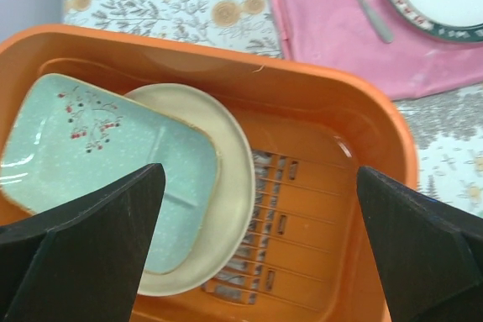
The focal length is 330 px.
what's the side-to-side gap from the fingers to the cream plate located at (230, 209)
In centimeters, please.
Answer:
2.8 centimeters left.
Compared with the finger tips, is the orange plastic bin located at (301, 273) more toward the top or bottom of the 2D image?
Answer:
Bottom.
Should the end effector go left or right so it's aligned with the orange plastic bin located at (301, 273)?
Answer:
Right.
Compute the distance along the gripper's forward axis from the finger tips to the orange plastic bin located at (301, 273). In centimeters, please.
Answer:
3.3 centimeters.
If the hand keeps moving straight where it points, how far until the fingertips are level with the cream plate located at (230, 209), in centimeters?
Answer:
5.9 centimeters.
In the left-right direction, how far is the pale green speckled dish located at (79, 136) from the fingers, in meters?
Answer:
0.182 meters left.
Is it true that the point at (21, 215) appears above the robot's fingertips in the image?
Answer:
Nope.
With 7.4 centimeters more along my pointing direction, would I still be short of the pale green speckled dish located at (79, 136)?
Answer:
Yep.
